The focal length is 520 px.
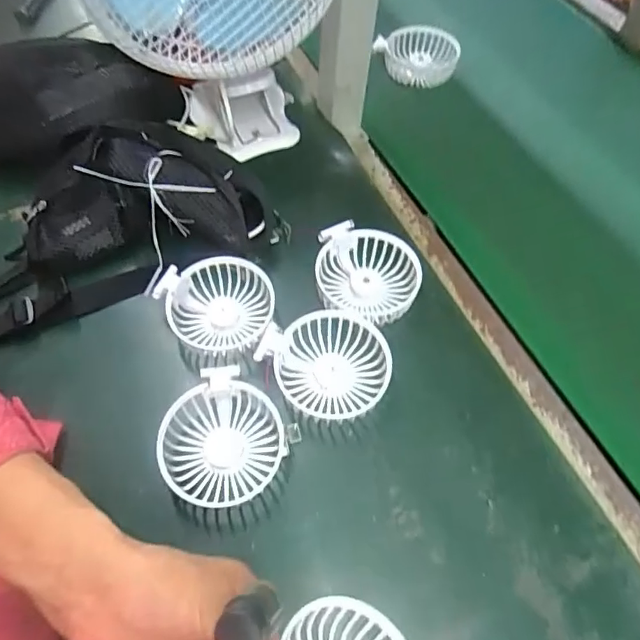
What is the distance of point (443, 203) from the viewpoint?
650 millimetres

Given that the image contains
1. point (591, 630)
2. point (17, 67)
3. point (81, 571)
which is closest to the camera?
point (81, 571)

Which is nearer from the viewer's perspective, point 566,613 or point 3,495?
point 3,495

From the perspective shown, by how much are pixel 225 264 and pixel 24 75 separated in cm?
31.3

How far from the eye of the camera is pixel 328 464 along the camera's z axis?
40.0 cm

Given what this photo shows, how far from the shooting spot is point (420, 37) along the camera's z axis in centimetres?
64.4

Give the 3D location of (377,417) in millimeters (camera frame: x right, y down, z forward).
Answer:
(44, 75, 415)

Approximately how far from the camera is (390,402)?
42.1 cm

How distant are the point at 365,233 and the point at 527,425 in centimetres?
20.5

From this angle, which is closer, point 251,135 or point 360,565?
point 360,565

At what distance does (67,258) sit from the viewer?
46.2 centimetres

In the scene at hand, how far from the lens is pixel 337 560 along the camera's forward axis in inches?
14.55

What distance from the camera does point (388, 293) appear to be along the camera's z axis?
1.504 feet

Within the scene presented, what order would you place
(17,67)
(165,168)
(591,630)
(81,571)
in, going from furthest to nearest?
(17,67) → (165,168) → (591,630) → (81,571)

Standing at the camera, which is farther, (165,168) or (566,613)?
(165,168)

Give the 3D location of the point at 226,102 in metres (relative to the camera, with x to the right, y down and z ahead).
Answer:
(-0.092, -0.215, 0.498)

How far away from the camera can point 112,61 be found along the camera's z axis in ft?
1.72

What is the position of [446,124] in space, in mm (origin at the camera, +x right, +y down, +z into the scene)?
(155, -242, 639)

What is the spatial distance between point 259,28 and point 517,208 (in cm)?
35.6

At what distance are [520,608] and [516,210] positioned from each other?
0.41 meters

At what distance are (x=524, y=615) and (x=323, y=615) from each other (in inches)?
5.14

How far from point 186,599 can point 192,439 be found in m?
0.14

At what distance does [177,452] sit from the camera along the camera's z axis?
393mm
